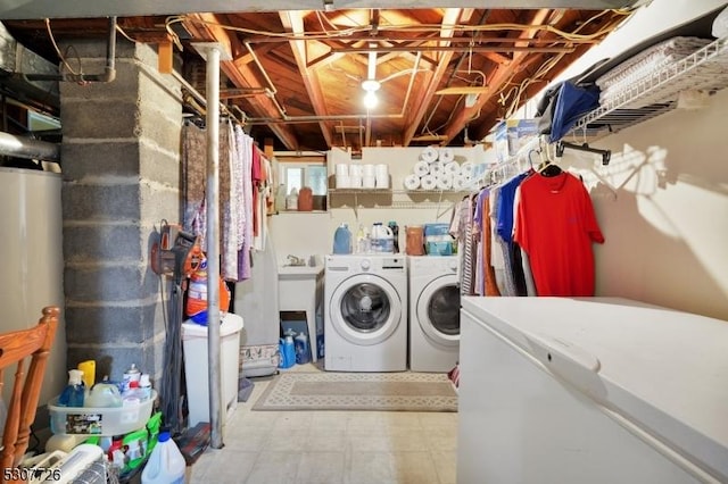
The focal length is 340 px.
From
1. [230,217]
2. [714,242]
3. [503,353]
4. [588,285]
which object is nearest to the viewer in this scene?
[503,353]

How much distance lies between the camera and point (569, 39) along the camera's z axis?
1.64 meters

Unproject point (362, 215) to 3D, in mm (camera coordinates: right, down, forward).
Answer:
(-19, -295, 3719)

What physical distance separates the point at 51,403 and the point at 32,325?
0.35 meters

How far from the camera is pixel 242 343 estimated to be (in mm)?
2758

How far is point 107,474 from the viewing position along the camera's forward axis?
3.88 feet

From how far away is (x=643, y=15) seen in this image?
1.38m

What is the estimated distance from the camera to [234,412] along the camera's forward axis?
86.6 inches

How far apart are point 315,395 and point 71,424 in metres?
1.40

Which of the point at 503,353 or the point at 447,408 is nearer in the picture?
the point at 503,353

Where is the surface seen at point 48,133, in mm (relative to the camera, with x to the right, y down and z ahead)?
(-1836, -632, 1960)

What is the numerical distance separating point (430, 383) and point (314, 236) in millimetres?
1916

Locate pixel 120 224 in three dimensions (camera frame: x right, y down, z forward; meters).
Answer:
(-1.19, -0.09, 1.65)

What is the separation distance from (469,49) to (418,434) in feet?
7.08

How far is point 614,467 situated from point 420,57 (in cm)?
212

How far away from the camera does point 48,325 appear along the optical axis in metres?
0.93

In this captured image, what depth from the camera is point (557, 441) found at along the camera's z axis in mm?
669

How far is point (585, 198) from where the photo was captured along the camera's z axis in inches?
61.9

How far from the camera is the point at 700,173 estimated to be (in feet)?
3.67

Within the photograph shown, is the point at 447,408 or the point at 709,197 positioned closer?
the point at 709,197

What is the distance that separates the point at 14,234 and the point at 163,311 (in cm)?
70

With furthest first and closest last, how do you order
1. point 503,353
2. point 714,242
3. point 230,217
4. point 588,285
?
point 230,217, point 588,285, point 714,242, point 503,353

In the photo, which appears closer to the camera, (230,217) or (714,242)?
(714,242)
